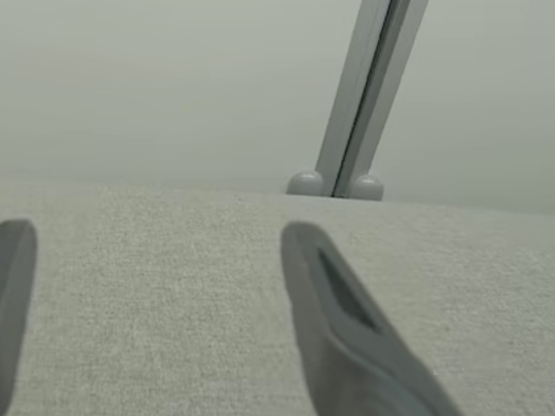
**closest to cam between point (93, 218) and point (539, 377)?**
Point (539, 377).

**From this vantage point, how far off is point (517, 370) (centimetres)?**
30.0 centimeters.

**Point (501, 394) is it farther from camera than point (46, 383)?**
Yes.

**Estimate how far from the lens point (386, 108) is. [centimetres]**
71.6 centimeters.

